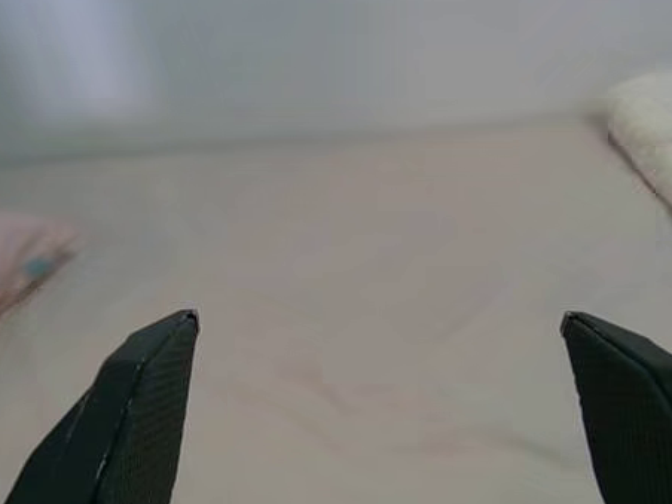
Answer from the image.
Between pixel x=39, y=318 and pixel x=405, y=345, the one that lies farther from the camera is pixel x=39, y=318.
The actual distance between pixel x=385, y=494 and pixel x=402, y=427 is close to 2.8 inches.
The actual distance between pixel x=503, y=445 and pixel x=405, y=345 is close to 5.8 inches.
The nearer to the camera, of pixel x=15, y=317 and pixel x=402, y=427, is pixel x=402, y=427.
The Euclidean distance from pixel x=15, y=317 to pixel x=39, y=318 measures 1.3 inches.
